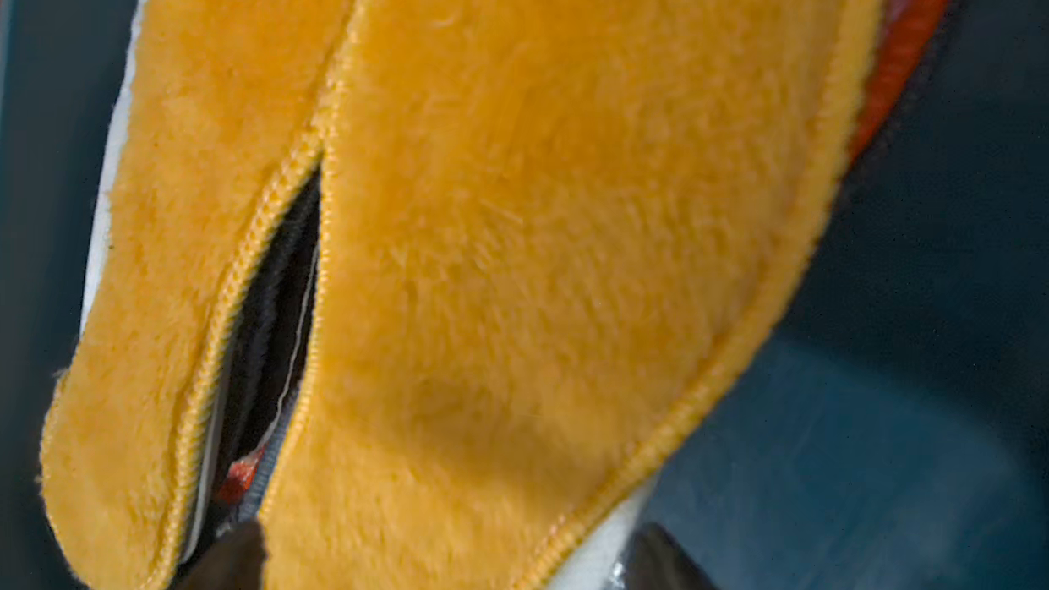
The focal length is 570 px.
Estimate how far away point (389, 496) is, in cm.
10.7
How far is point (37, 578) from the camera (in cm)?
18.2
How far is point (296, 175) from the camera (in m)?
0.114
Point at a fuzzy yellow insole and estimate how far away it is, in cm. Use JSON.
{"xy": [603, 61], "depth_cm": 8.1}
